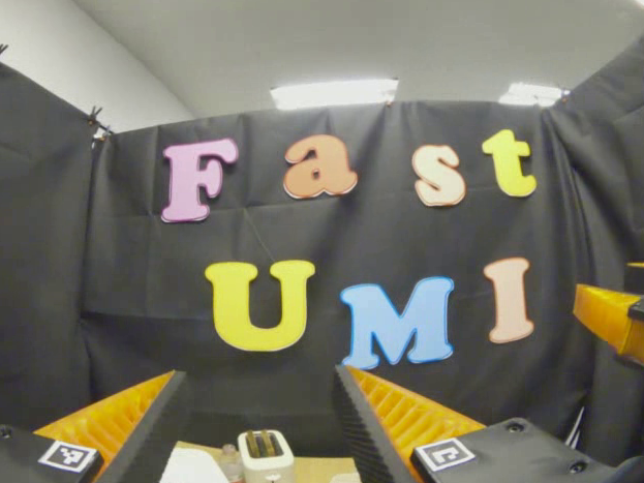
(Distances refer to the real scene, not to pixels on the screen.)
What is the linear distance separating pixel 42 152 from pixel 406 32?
8.818 ft

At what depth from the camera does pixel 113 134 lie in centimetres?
118.8

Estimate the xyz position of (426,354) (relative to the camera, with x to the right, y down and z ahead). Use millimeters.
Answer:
(340, 399, 953)

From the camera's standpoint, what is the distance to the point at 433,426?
105mm

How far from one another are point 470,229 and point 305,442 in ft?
3.22

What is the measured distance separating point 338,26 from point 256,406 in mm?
2836

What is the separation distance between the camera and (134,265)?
3.448 feet

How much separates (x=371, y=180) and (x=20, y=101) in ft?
4.27

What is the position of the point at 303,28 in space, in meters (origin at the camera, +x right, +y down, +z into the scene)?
(-0.062, -1.930, 2.140)

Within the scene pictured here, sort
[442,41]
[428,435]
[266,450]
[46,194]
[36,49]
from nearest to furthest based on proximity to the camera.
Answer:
[428,435] → [266,450] → [46,194] → [36,49] → [442,41]

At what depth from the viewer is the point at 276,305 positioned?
102.4 centimetres

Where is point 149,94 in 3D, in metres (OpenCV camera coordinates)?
(-1.544, -1.549, 2.457)

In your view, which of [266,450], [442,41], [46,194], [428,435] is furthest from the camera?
[442,41]

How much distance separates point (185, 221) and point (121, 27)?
2295 millimetres

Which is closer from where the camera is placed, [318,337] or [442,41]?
[318,337]

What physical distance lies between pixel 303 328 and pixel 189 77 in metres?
2.94

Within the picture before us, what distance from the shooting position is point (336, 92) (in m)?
2.74

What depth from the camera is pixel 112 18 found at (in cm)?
162.9

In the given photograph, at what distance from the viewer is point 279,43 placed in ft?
7.64

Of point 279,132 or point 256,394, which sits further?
point 279,132

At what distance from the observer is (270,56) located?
2.49 m

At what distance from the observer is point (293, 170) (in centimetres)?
111.4

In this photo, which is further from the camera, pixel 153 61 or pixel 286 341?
pixel 153 61
